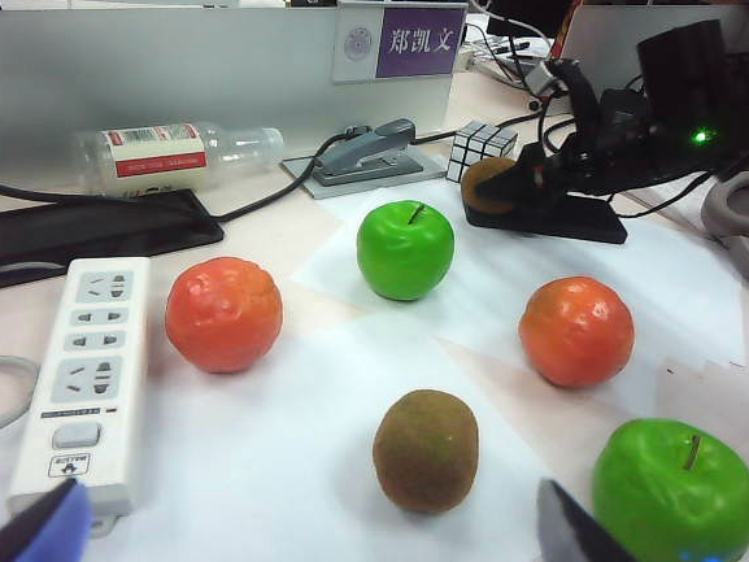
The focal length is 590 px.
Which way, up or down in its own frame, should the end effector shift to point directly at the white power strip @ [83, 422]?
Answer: Go down.
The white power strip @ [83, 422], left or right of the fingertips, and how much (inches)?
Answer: That's 5.6 inches to the left.
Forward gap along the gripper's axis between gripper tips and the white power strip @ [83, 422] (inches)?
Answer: Around 6.5 inches to go.
